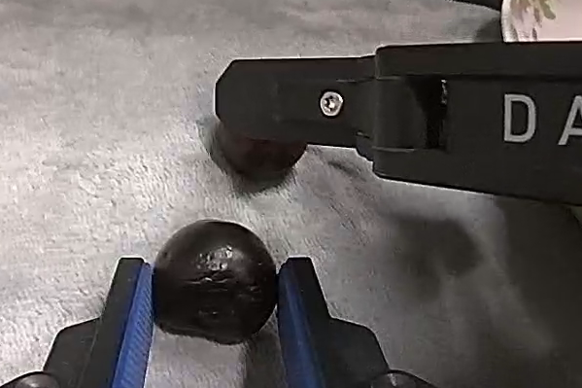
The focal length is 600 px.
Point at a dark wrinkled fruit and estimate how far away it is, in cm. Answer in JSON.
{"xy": [214, 276], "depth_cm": 11.9}
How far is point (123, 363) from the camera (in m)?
0.091
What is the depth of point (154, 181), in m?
0.148
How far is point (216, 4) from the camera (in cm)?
20.0
